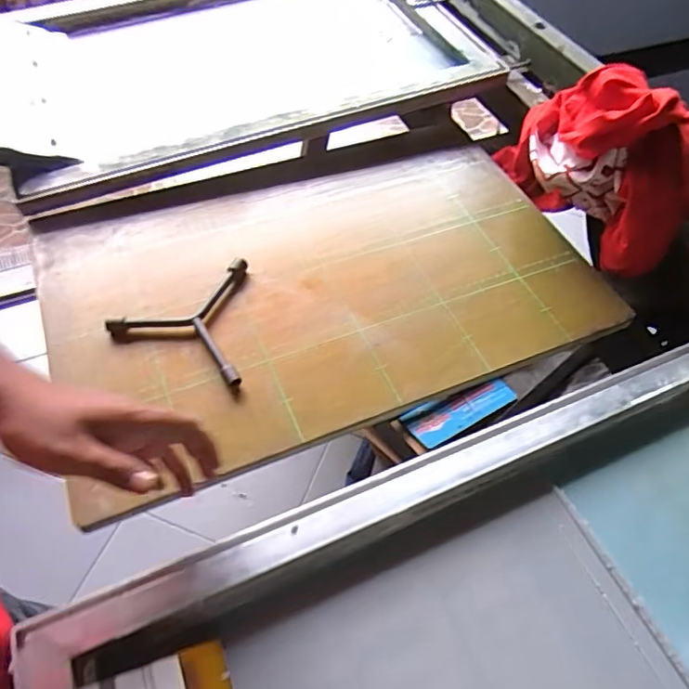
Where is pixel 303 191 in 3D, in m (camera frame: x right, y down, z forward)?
(-0.053, -0.196, 0.701)

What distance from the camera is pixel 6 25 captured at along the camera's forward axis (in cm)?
79.9

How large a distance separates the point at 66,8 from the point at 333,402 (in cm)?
83.1

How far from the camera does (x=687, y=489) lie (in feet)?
1.610

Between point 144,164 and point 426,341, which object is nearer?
point 426,341

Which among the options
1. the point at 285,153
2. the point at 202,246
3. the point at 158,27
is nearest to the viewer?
the point at 202,246

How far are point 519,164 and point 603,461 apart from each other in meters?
0.434

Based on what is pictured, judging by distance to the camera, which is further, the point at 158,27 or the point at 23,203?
the point at 158,27

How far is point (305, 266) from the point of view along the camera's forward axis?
2.069 feet

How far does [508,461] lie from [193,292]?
36.6cm

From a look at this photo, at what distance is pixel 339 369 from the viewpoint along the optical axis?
0.551 metres

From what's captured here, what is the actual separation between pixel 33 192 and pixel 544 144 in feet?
2.036

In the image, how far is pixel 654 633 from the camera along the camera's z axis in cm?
41.6

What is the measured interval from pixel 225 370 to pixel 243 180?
32.0 centimetres

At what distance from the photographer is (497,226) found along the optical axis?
67.7 cm

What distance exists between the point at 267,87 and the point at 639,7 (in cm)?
77.6

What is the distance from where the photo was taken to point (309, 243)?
0.649m

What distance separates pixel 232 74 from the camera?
3.627 feet

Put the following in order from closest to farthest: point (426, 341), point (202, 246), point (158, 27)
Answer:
1. point (426, 341)
2. point (202, 246)
3. point (158, 27)

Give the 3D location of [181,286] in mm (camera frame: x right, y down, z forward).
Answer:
(-179, -64, 602)

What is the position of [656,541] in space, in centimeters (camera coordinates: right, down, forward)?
(26.3, 16.7, 46.2)

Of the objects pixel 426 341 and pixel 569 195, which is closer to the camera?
pixel 426 341

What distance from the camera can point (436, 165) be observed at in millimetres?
744
